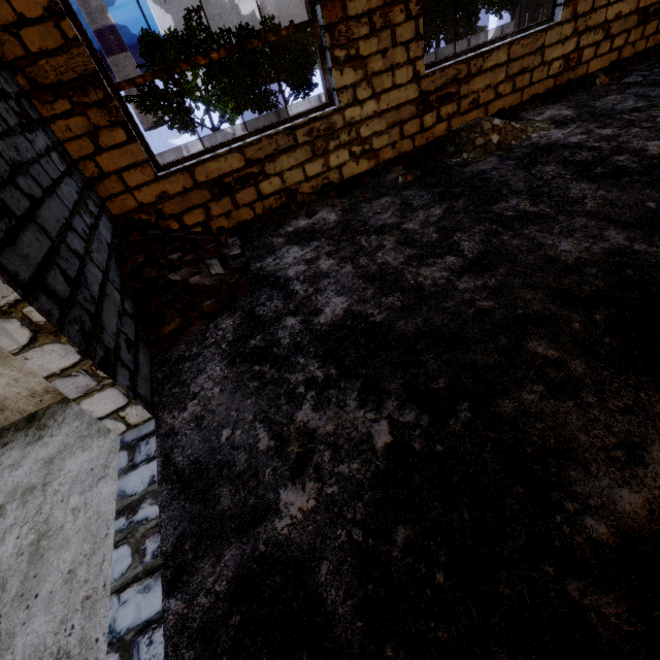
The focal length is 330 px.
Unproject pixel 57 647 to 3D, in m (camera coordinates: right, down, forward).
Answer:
(-1.47, 1.71, 1.78)

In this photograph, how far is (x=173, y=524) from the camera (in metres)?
2.10

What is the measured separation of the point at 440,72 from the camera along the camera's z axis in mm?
5484

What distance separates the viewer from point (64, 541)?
220 centimetres

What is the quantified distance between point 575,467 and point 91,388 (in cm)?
315

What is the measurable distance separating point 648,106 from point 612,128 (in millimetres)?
906

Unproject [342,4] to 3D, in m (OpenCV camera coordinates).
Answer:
(0.17, -4.39, 4.45)

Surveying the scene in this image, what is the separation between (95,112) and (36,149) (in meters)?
1.21

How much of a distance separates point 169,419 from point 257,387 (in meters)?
0.77

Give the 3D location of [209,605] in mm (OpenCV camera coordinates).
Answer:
(-633, 1453, 1738)

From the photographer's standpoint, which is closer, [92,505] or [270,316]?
[92,505]

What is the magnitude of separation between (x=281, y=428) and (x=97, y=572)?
1.36m

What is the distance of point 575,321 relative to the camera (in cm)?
247

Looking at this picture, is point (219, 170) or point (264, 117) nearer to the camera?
point (219, 170)

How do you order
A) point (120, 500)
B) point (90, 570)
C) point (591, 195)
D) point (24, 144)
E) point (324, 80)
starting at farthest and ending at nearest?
point (324, 80) → point (591, 195) → point (24, 144) → point (120, 500) → point (90, 570)

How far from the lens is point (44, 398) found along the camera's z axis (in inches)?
128

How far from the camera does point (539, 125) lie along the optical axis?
5.37 meters

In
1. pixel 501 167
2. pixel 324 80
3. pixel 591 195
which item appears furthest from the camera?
pixel 324 80

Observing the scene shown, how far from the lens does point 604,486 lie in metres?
1.70

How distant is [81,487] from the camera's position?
2486 millimetres

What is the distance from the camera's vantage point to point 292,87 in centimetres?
2317

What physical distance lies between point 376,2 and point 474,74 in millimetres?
2197

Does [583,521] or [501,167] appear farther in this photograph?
[501,167]
